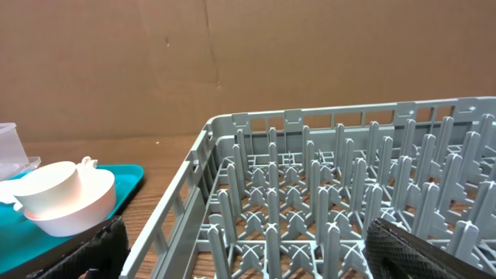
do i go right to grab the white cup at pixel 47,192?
No
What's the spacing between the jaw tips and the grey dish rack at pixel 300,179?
0.34 m
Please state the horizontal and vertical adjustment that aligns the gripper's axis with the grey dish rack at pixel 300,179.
Right 0.09 m and down 0.17 m
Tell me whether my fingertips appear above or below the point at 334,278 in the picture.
Above
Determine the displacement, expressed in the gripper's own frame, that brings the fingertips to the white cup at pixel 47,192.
Left 0.26 m, down 0.12 m and forward 0.19 m
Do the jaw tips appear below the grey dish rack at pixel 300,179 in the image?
Yes
